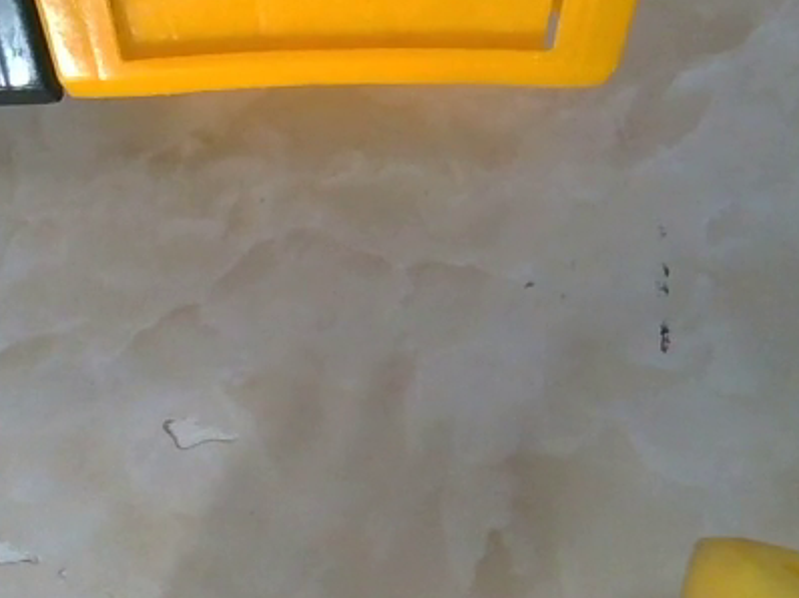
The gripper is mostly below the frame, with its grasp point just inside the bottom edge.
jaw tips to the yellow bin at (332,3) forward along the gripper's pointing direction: 0.10 meters
